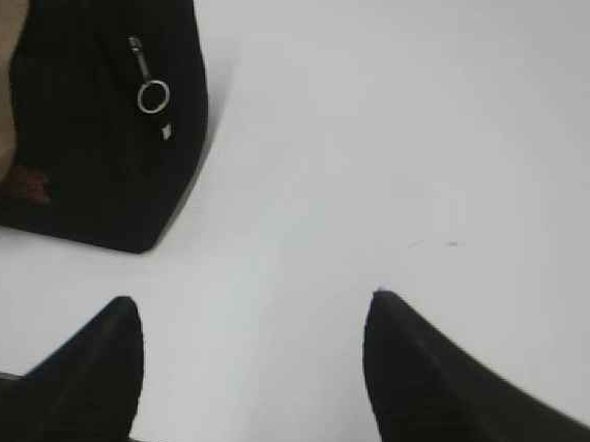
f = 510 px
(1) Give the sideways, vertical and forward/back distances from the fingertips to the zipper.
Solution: left: 6.1 cm; up: 1.7 cm; forward: 25.9 cm
